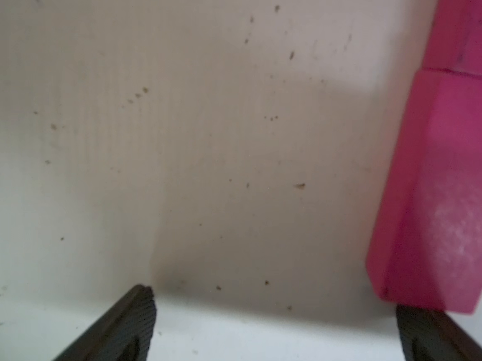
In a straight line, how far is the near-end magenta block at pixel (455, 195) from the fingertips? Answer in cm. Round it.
6
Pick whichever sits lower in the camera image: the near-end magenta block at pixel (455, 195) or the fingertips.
the fingertips
